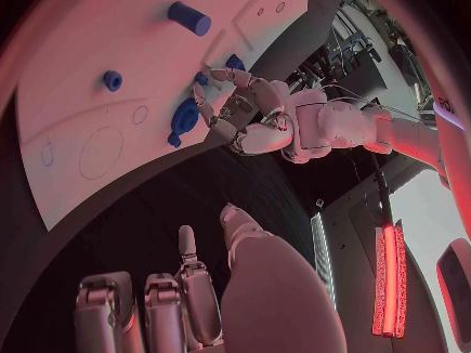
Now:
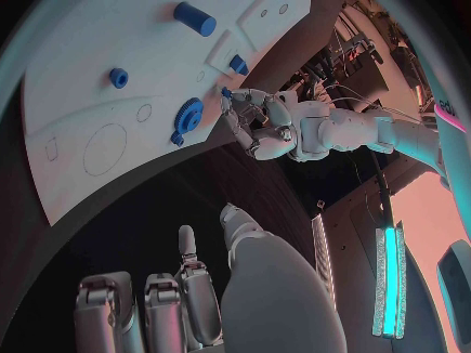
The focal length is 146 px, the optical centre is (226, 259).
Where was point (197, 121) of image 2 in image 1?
[194, 122]
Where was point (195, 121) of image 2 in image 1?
[192, 122]
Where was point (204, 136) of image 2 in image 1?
[201, 137]
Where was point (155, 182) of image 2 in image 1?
[153, 184]
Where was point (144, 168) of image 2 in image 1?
[142, 170]
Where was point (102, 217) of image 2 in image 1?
[100, 219]
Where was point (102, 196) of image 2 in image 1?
[99, 199]
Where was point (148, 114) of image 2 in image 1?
[145, 116]
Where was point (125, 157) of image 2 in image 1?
[121, 159]
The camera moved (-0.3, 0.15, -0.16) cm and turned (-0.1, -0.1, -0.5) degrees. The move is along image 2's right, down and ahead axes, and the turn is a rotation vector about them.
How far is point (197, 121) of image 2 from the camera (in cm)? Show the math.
Same point in image 1: (194, 122)
Lens distortion: too large to triangulate
Estimated depth ≈ 22.2 cm
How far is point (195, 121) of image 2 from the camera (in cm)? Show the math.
Same point in image 1: (192, 122)
Lens distortion: too large to triangulate
Estimated depth ≈ 21.8 cm
